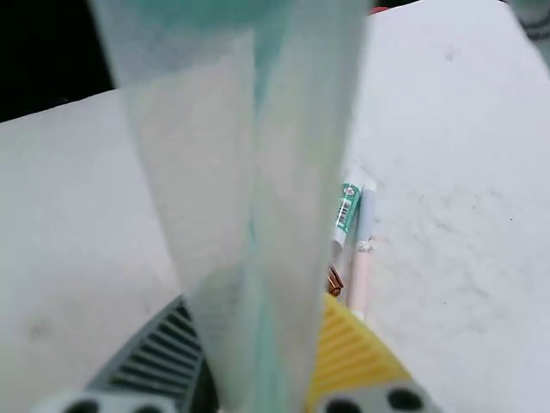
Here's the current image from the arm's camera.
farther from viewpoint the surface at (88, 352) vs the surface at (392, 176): The surface at (392, 176)
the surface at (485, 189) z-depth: 347mm
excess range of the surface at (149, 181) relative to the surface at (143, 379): 299mm
